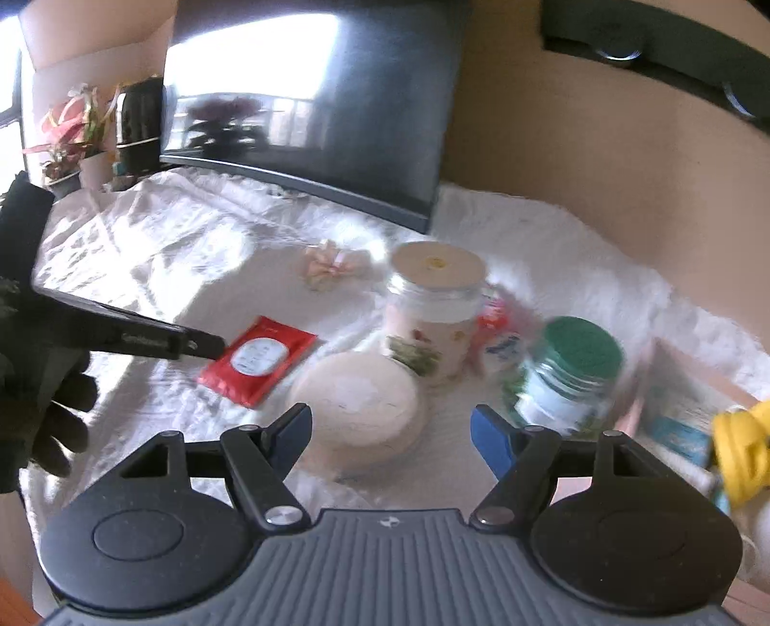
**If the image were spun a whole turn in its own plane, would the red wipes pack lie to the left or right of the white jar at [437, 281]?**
left

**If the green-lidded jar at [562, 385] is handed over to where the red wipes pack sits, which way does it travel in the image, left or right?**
left

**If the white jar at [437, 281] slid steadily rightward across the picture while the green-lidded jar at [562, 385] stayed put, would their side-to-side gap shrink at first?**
yes

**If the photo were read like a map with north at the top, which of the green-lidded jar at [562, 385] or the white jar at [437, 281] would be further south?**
the green-lidded jar

